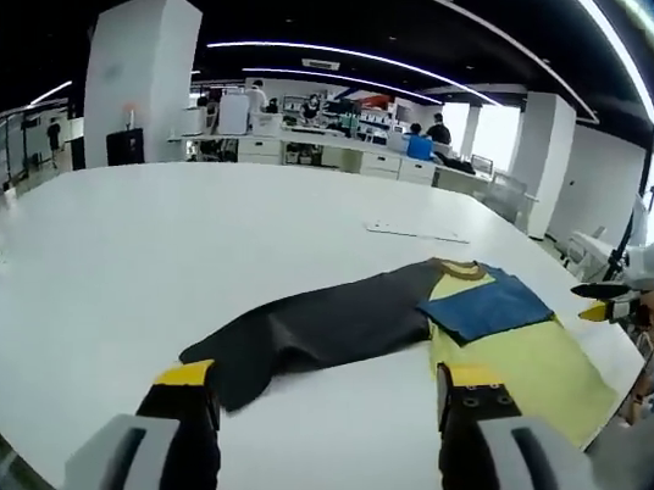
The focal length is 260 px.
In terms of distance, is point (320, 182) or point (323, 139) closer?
point (320, 182)

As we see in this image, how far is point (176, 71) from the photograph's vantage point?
6.604 feet

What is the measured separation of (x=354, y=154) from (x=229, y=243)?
7.975 feet

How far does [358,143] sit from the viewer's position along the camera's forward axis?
2907mm

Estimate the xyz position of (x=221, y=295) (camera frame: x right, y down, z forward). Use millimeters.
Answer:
(-141, 67, 320)

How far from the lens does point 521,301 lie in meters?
0.385

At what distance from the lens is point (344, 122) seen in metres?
5.521

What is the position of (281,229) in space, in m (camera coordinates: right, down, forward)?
(-0.092, -0.031, 0.512)

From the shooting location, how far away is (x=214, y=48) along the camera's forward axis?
13.088 feet

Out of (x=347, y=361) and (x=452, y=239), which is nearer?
(x=347, y=361)

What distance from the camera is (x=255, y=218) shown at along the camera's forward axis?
543 millimetres

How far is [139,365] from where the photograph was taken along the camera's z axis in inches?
7.72

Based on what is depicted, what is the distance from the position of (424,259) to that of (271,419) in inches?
16.24

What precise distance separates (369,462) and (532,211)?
15.578ft

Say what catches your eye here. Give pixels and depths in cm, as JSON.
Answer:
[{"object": "thin white strip", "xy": [415, 232], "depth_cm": 61.0}, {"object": "shirt", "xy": [411, 324], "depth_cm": 30.9}, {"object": "dark sleeve", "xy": [301, 330], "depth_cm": 28.3}]

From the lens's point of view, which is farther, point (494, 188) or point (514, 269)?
point (494, 188)

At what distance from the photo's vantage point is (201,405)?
2.76 inches

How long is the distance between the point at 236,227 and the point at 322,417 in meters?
0.397
